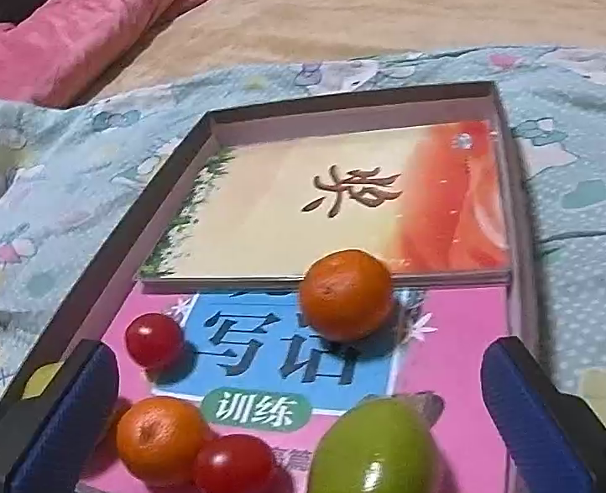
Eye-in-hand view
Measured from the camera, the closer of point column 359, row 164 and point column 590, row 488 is point column 590, row 488.
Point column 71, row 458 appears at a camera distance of nine centimetres.
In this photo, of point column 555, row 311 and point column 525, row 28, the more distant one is point column 525, row 28.
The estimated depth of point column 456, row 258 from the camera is twenty-four centimetres.
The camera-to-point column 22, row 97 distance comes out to fifty-two centimetres.
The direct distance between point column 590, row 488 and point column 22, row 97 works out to sixty-three centimetres.
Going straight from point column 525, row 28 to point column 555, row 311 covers thirty-nine centimetres.
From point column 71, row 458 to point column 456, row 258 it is twenty centimetres.
